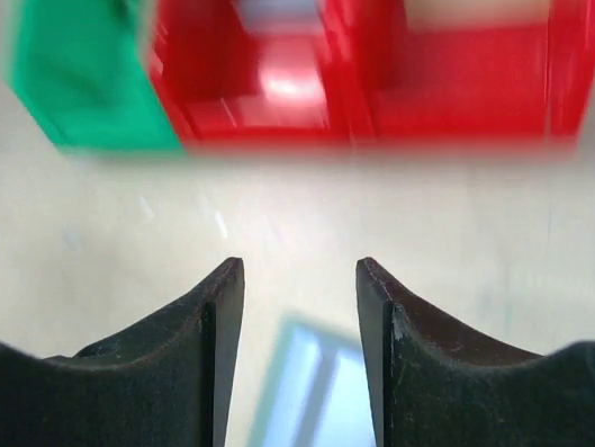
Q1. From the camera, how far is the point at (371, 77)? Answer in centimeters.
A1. It's 24.8 centimeters away.

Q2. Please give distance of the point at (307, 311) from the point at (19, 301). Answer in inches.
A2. That's roughly 11.0 inches.

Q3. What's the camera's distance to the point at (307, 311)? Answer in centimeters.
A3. It's roughly 29.7 centimeters from the lens.

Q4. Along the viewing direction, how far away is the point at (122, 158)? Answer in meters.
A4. 0.366 meters or so.

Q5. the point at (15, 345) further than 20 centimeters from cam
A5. Yep

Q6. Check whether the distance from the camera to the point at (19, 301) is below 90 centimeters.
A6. Yep

